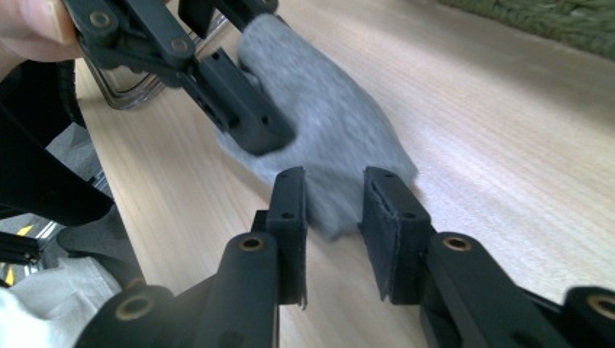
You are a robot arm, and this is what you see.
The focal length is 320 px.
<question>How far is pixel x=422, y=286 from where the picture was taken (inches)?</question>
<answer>2.8 in</answer>
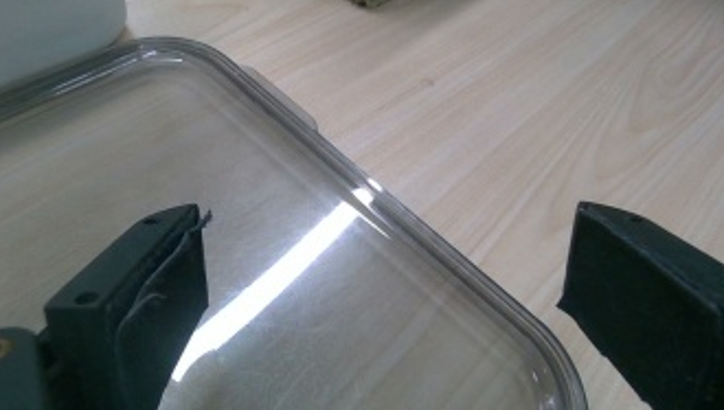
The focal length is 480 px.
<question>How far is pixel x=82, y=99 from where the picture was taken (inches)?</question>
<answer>6.5 in</answer>
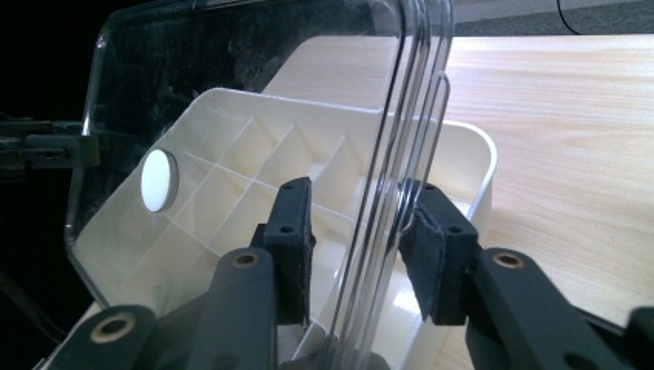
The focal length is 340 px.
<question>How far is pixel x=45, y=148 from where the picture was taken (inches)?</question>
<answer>9.3 in</answer>
